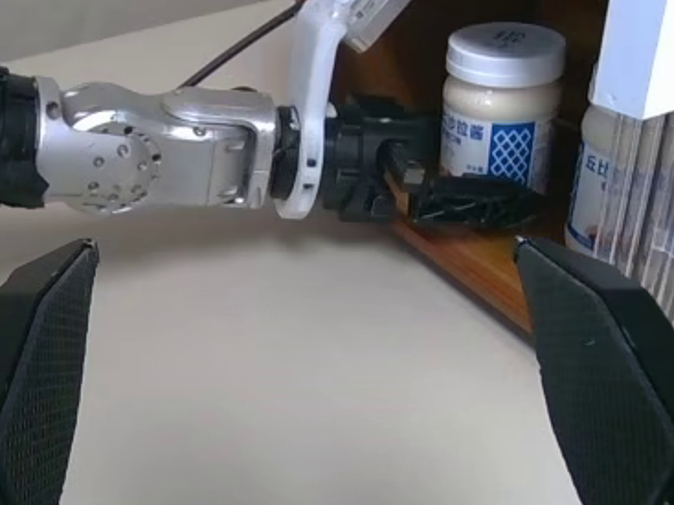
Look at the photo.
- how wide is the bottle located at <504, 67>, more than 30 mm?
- yes
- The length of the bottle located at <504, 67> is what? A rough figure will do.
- Roughly 7 cm at its longest.
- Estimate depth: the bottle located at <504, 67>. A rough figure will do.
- Approximately 32 cm.
